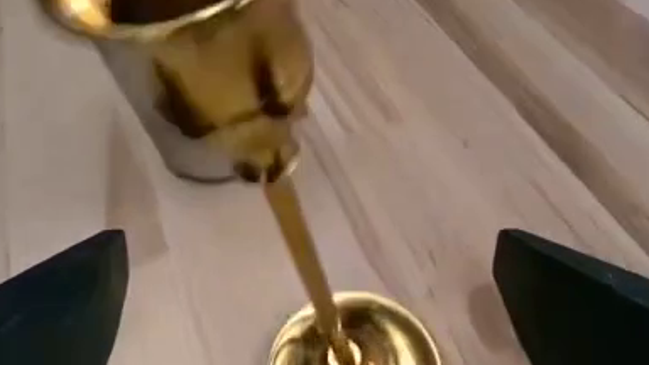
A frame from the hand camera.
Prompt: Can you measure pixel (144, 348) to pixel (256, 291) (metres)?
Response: 0.055 metres

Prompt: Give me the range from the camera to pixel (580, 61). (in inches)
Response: 11.3 inches

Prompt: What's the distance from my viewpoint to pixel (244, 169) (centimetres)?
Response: 9.1 centimetres

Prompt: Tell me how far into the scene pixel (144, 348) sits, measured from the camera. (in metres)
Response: 0.237 metres

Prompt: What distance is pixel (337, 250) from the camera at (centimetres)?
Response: 25.0 centimetres

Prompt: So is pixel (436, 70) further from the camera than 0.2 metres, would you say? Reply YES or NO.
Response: YES

